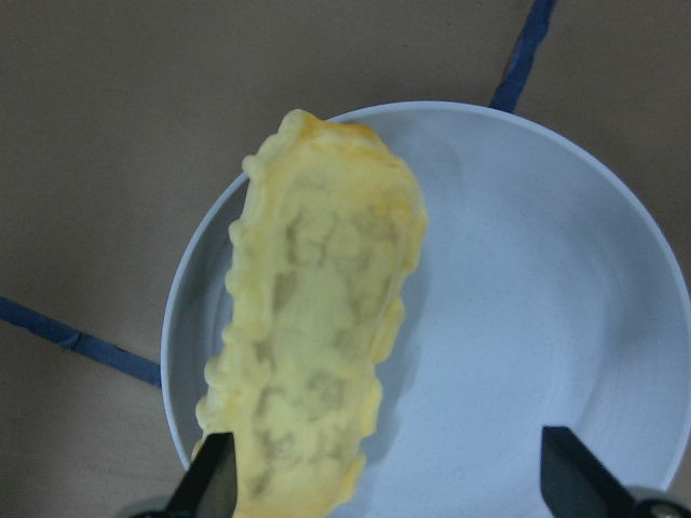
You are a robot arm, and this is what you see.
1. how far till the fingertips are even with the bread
11 mm.
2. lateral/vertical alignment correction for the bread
21 mm left, 34 mm up.
